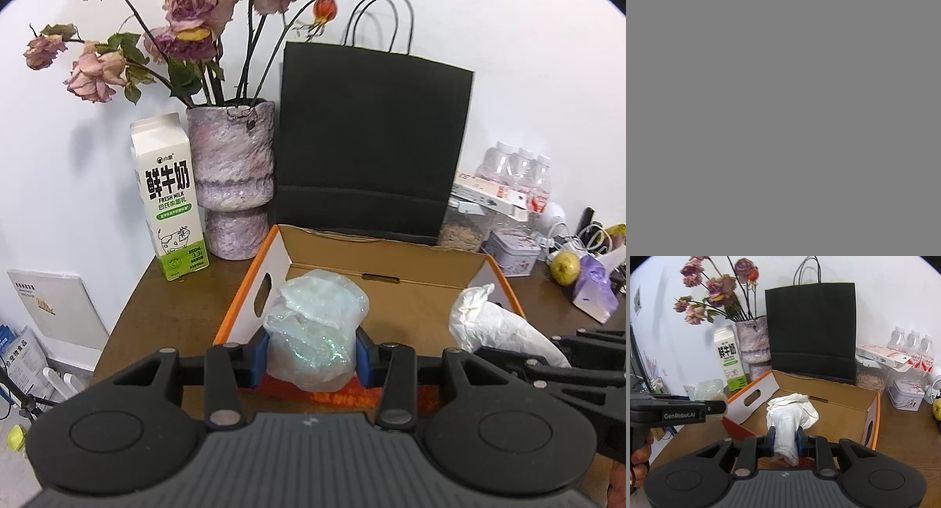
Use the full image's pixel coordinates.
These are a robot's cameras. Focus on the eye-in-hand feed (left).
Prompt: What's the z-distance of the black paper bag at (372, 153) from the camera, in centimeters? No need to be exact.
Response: 36

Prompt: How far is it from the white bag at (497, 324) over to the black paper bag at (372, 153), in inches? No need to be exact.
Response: 11

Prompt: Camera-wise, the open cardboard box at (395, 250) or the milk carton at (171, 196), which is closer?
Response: milk carton

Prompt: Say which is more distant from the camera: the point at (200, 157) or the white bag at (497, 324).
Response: point at (200, 157)

